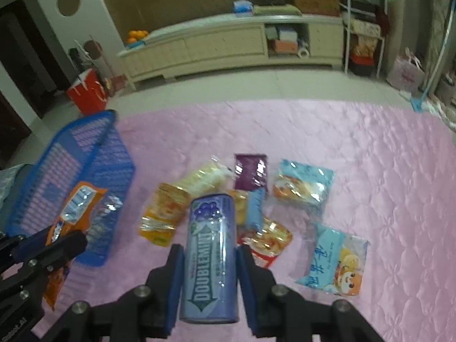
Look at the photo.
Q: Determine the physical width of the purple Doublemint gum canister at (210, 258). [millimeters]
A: approximately 28 millimeters
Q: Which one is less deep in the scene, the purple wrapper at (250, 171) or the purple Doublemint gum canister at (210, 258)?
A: the purple Doublemint gum canister
